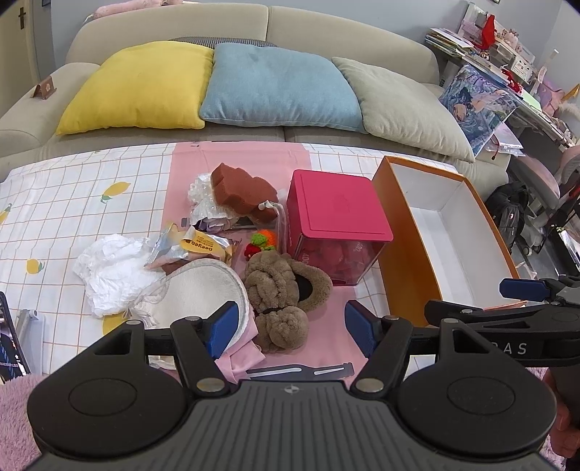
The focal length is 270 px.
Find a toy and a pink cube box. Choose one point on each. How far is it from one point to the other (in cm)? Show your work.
Toy: at (285, 288), depth ≈ 30.8 cm
Pink cube box: at (339, 229), depth ≈ 30.9 cm
Offset across the image ≈ 9.2 cm
Depth offset = 30.9 - 30.8 = 0.1 cm
Distance = sqrt(offset across the image^2 + depth offset^2) = sqrt(9.2^2 + 0.1^2) = 9.2 cm
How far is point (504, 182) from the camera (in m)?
0.894
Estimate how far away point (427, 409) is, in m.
0.047
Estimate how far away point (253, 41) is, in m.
0.855
